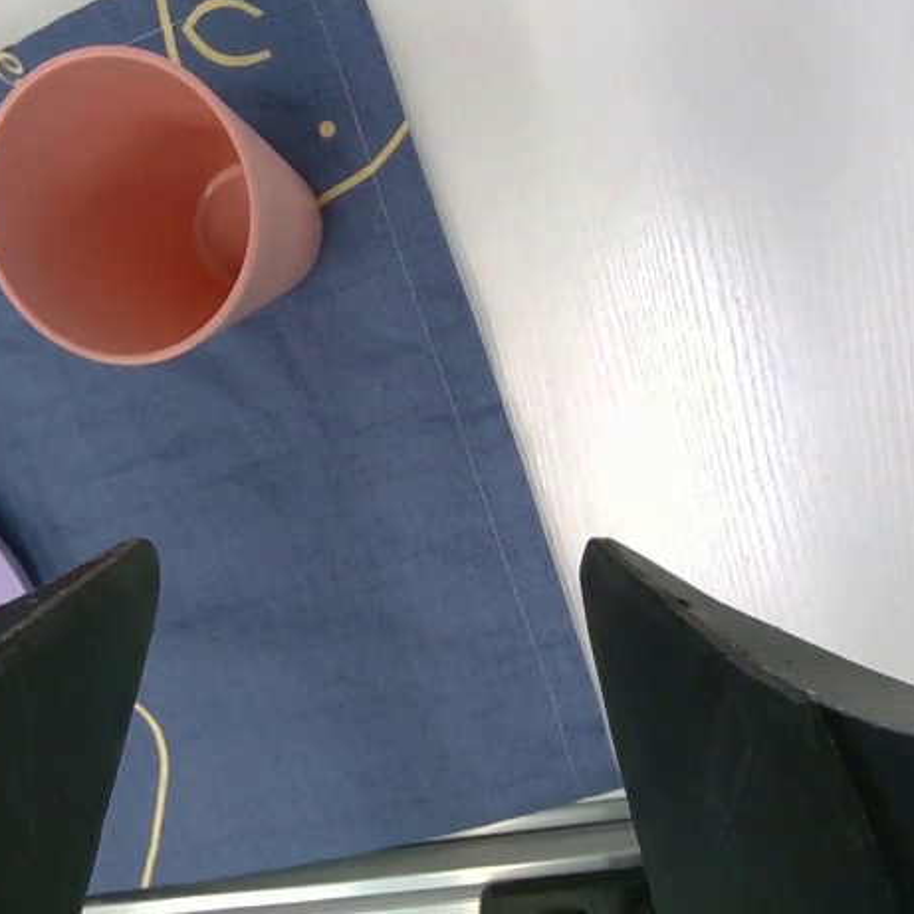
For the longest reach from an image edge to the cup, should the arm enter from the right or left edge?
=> right
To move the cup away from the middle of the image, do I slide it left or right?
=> left
